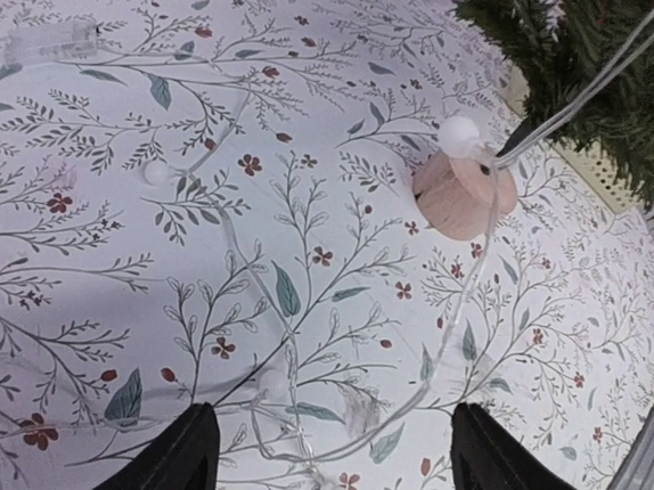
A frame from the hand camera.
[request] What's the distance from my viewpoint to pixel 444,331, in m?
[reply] 0.263 meters
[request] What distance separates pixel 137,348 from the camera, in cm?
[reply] 17.9 centimeters
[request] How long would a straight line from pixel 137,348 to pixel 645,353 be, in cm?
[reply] 56.6 centimeters
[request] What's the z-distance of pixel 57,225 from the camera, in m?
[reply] 0.185 meters
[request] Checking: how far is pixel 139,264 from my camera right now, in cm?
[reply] 19.8 centimeters
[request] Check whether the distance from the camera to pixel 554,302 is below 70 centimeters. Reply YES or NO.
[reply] YES
